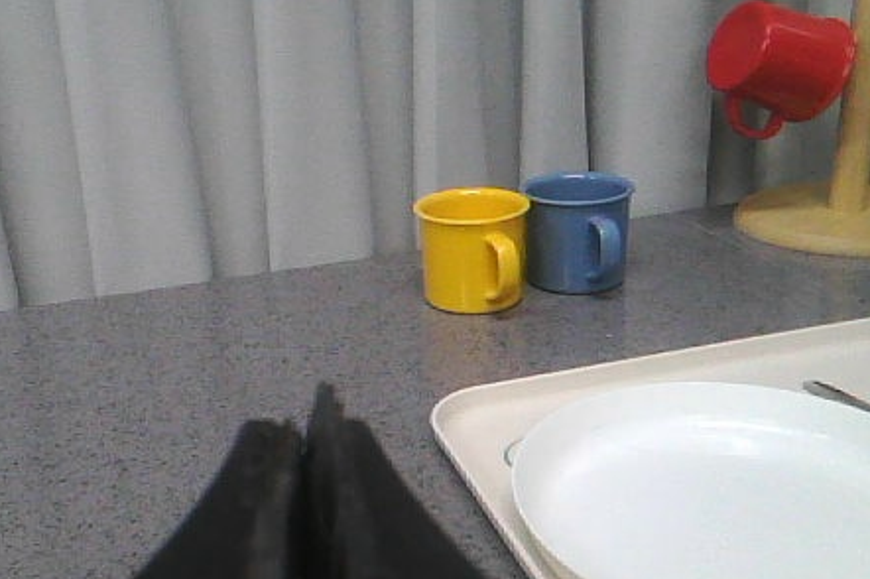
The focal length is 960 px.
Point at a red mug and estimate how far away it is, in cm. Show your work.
Location: (782, 58)
Endpoints: (761, 138), (791, 9)
Size in pixels = sqrt((791 - 761)^2 + (138 - 9)^2) = 132 px
True size ≈ 9.8 cm
Distance from the camera = focal length * true size / size in pixels = 960 * 9.8 / 132 = 71.3 cm
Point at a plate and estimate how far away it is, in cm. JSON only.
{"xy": [750, 524], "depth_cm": 41.2}
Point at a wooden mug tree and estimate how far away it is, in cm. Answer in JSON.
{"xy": [847, 215], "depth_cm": 74.2}
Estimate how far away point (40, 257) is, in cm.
74.0
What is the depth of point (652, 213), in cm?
82.3
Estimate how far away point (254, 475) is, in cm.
9.7
